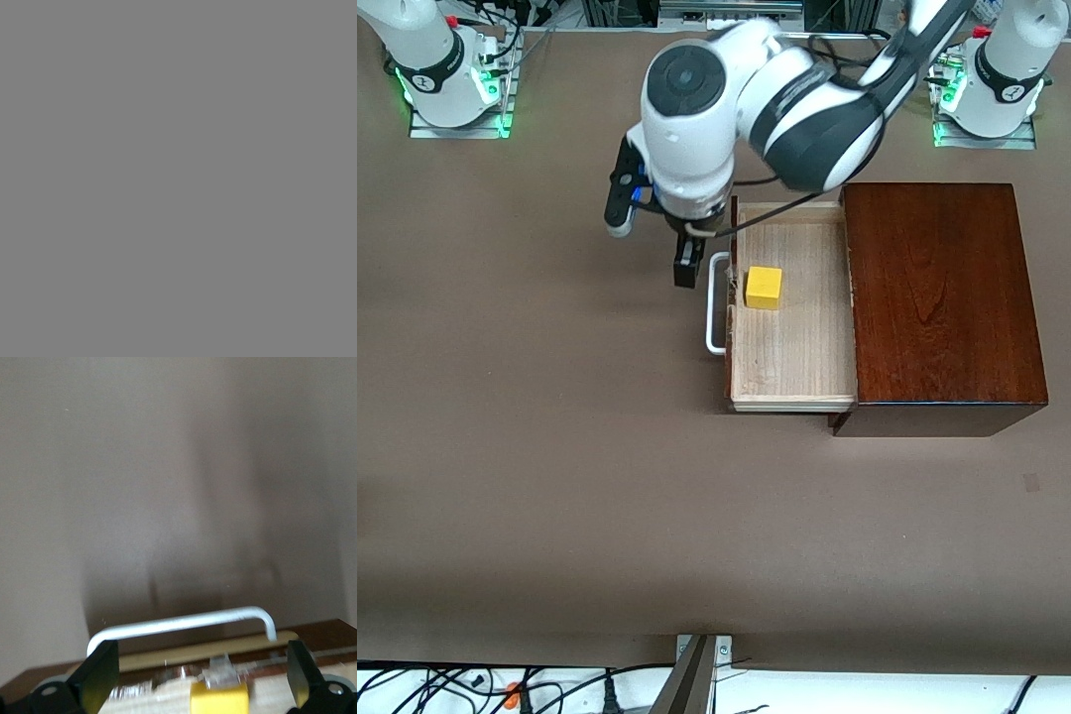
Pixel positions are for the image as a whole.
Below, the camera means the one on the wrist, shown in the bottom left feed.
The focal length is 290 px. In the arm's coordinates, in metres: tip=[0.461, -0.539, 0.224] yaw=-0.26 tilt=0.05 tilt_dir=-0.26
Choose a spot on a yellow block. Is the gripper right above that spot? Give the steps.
Yellow block: pixel (219, 697)
Where the gripper would land: (206, 569)
Offset right in the image ~ 0.012 m
Offset up in the image ~ -0.098 m
Image right, in the arm's axes = (cos(yaw), sin(yaw)) = (cos(-0.26), sin(-0.26)) = (0.966, -0.257)
Image up, in the arm's axes = (-sin(yaw), cos(yaw)) = (0.257, 0.966)
Move = offset right * image right + offset up * image up = 0.012 * (0.966, -0.257) + (-0.098) * (0.257, 0.966) = (-0.014, -0.098) m
New position = tip + move = (0.461, -0.539) + (-0.014, -0.098) = (0.447, -0.637) m
Length of the move = sqrt((-0.014)**2 + (-0.098)**2) = 0.099 m
Lined up (within 0.02 m)? 0.099 >= 0.02, so no
